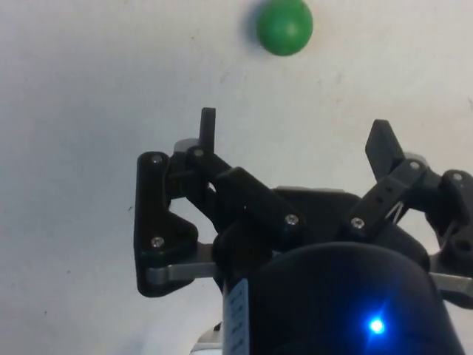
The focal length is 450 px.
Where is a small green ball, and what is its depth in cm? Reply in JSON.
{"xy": [284, 26], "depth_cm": 32.3}
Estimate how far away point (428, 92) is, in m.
0.41
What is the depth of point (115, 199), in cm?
46.6
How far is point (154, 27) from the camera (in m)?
0.36
